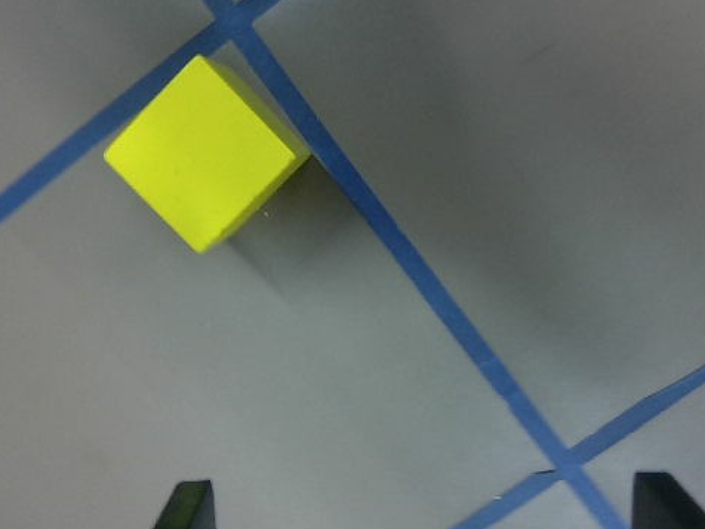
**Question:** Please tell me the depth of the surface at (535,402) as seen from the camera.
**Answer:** From the lens, the surface at (535,402) is about 30.2 cm away.

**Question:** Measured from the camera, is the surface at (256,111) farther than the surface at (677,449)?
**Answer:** No

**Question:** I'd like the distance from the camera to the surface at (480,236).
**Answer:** The surface at (480,236) sits 28.9 cm from the camera.

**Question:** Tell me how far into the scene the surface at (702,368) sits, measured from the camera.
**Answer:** The range from the camera to the surface at (702,368) is 29.5 cm.

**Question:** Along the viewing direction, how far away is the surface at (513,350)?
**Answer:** The surface at (513,350) lies at roughly 29.8 cm from the camera.

